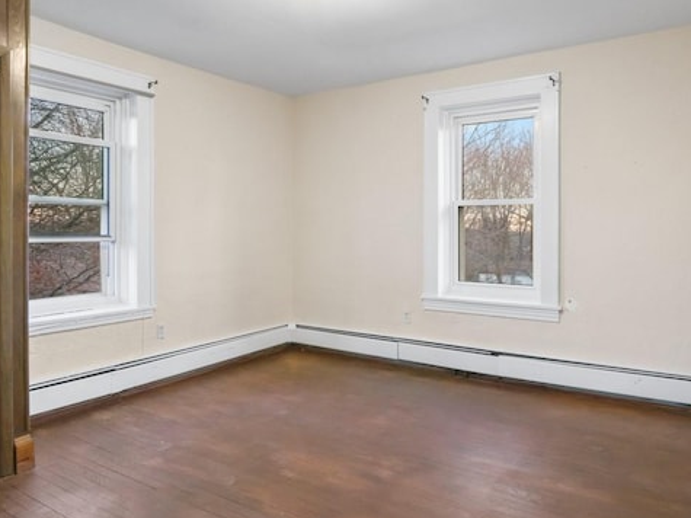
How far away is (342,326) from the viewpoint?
5.10 m

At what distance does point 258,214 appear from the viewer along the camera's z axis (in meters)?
5.05

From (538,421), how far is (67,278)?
3.37 metres

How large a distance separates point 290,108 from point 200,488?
3.82m

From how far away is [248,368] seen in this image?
4.62m

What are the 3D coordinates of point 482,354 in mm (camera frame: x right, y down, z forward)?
(1119, 777, 4194)

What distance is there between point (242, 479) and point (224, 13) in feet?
8.79

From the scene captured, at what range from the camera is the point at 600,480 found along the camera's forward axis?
8.08 feet

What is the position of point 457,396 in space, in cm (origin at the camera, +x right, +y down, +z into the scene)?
(82, 100, 378)

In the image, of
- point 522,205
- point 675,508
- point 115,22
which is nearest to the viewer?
point 675,508

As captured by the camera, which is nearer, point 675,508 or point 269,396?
point 675,508

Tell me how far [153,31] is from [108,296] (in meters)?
1.96

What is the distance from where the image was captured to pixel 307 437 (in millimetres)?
3109

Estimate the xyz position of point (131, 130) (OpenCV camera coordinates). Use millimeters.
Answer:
(-1614, -982, 4068)

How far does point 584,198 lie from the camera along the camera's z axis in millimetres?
3683

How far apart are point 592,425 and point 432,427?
0.99 metres

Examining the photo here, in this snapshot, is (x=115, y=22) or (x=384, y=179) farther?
(x=384, y=179)

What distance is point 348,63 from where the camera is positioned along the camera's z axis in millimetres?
4186

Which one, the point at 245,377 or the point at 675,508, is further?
the point at 245,377

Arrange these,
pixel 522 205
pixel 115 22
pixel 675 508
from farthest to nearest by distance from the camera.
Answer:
pixel 522 205, pixel 115 22, pixel 675 508

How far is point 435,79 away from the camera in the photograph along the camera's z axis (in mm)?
4381

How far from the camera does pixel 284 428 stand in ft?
10.7

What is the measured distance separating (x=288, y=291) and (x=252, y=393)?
1.63m
